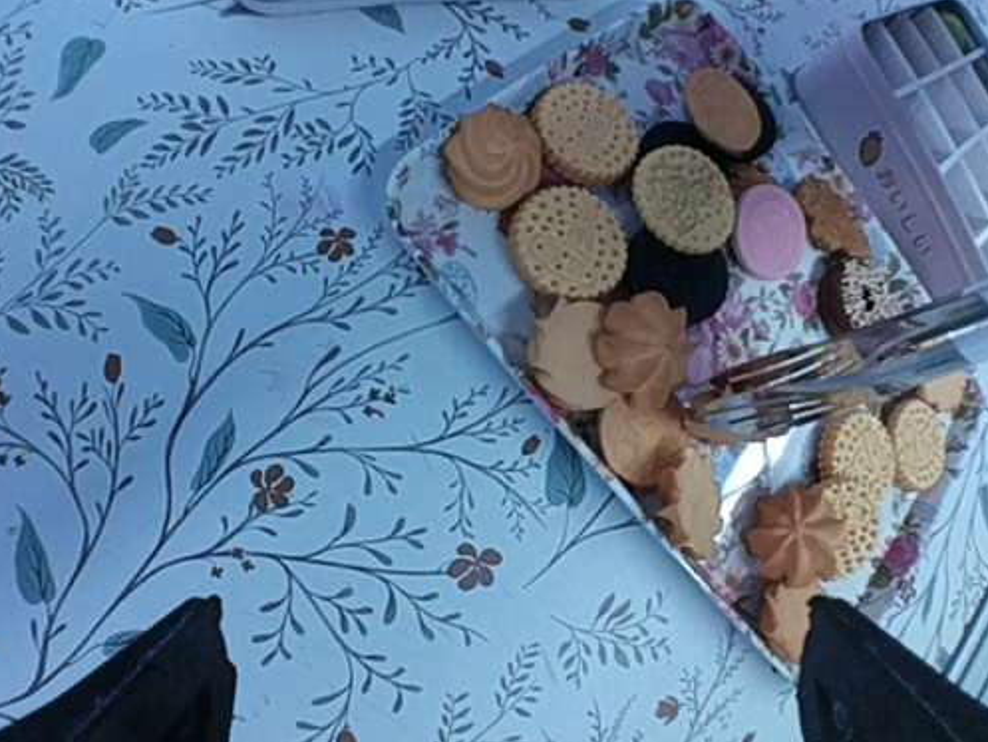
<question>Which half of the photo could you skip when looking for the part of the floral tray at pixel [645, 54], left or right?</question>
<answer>left</answer>
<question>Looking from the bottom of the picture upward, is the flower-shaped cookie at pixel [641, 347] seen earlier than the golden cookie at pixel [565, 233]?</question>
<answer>yes</answer>
